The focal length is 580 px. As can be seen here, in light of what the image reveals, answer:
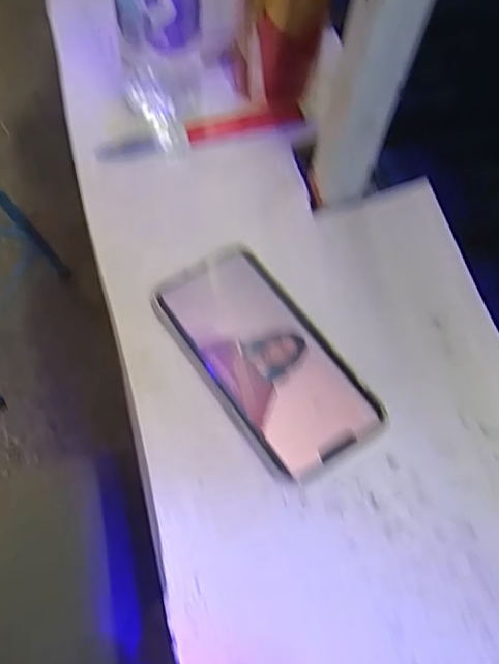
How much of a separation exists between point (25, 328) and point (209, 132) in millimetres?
785

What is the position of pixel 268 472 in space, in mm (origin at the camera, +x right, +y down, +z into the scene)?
(11, 85, 346)

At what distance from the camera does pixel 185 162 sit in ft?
1.504

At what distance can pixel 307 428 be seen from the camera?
0.356 metres

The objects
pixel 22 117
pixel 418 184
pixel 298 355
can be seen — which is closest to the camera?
pixel 298 355

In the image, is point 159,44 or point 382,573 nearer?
point 382,573

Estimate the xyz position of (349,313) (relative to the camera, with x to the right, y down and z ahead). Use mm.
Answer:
(66, -11, 401)

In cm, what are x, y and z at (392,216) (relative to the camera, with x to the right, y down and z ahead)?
(10.0, -8.1, 43.1)

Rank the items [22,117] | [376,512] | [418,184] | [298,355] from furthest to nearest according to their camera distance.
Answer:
[22,117] → [418,184] → [298,355] → [376,512]

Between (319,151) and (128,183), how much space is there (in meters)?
0.144

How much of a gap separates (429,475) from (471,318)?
110mm

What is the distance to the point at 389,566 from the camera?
33.2 cm

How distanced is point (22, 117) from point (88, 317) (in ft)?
3.331

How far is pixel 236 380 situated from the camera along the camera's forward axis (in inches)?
14.49

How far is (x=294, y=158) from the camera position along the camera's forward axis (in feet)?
1.544

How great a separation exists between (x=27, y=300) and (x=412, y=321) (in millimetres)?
920

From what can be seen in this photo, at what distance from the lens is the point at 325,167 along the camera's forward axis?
42.3 centimetres

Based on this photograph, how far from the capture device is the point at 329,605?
0.320m

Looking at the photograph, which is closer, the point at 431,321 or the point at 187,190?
the point at 431,321

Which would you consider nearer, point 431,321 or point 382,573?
point 382,573

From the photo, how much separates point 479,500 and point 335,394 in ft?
0.337

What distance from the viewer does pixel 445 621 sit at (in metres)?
0.324

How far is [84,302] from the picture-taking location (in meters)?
1.115
